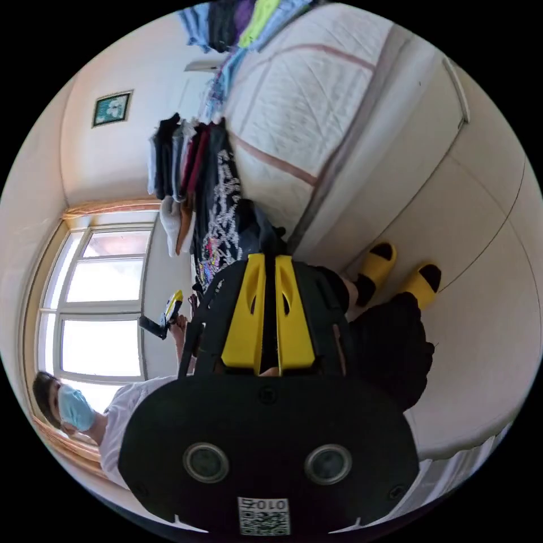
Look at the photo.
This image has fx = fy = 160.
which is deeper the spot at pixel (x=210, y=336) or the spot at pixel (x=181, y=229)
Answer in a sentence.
Given the spot at pixel (x=210, y=336) and the spot at pixel (x=181, y=229), the farther one from the lens is the spot at pixel (x=181, y=229).
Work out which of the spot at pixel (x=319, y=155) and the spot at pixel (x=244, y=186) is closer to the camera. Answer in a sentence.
When the spot at pixel (x=319, y=155) and the spot at pixel (x=244, y=186) are compared by distance to the camera, the closer is the spot at pixel (x=319, y=155).
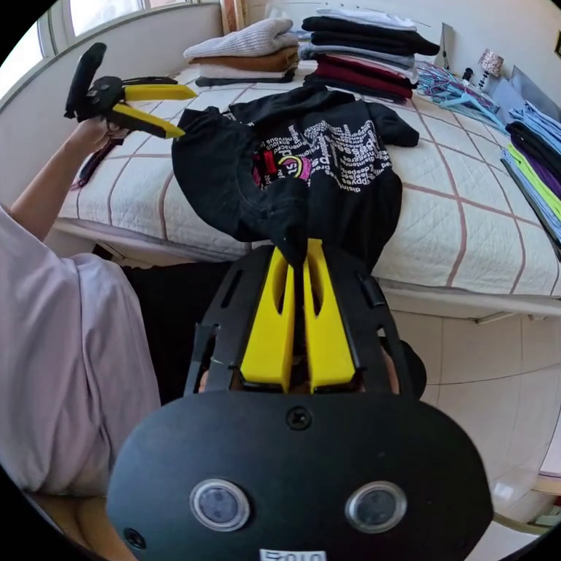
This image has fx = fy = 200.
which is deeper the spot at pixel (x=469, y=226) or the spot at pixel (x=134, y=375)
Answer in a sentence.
Given the spot at pixel (x=469, y=226) and the spot at pixel (x=134, y=375), the farther one from the lens is the spot at pixel (x=469, y=226).
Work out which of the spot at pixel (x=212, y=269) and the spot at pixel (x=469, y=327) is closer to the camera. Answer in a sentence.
When the spot at pixel (x=212, y=269) and the spot at pixel (x=469, y=327) are compared by distance to the camera, the closer is the spot at pixel (x=212, y=269).
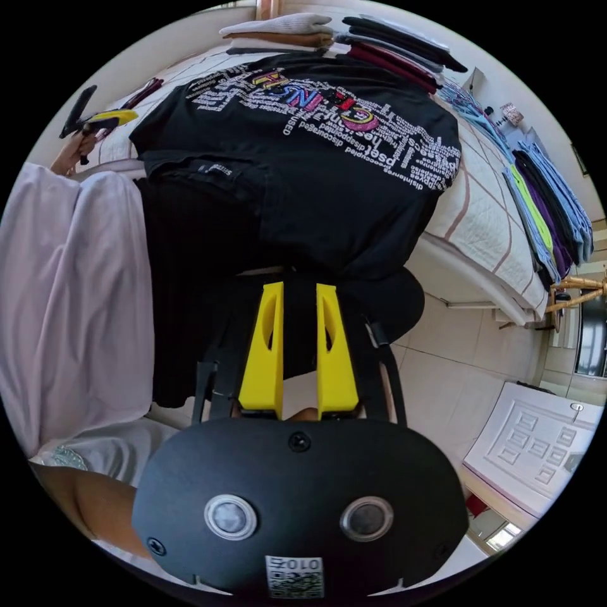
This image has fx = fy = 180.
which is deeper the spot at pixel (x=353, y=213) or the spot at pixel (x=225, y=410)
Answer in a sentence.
Given the spot at pixel (x=353, y=213) and the spot at pixel (x=225, y=410), the farther one from the lens is the spot at pixel (x=353, y=213).
